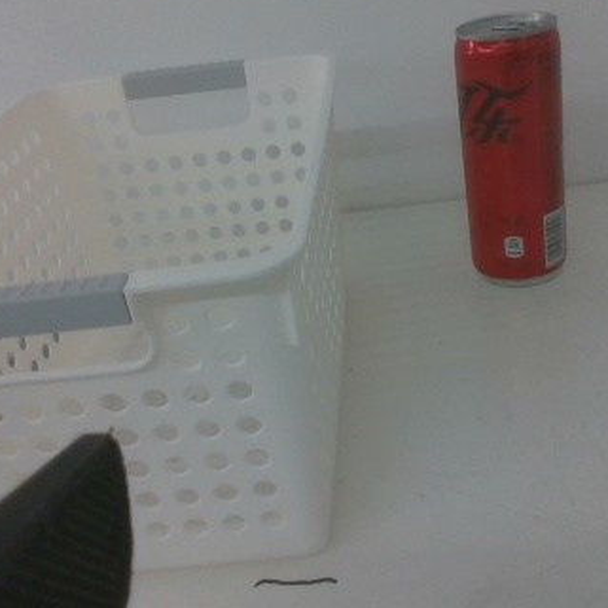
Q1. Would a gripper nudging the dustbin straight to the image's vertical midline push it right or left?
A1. right

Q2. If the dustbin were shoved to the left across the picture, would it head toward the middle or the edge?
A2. the edge

